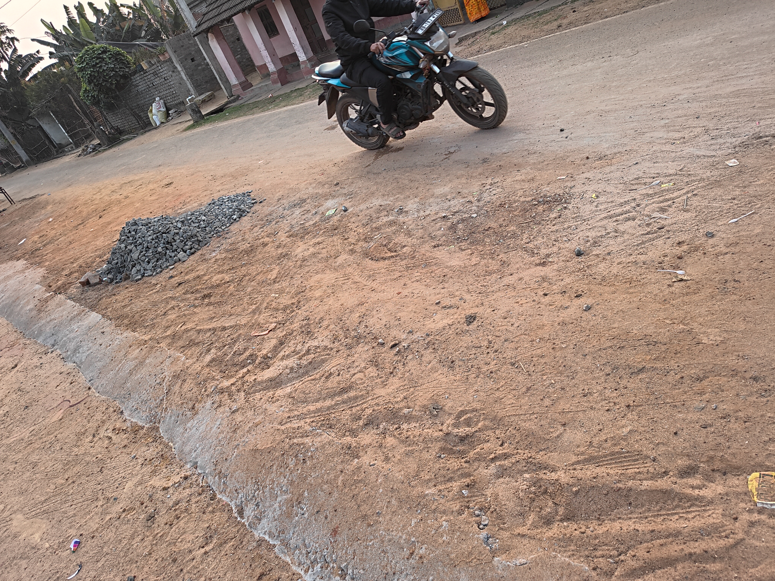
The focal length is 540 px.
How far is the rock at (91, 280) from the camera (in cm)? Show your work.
Edges: (78, 282), (100, 278)
Physical size: about 21.8 cm
Apparent size = sqrt((100 - 78)^2 + (282 - 278)^2) = 22 px
Distance = focal length * physical size / apparent size = 540 * 21.8 / 22 = 535.1 cm
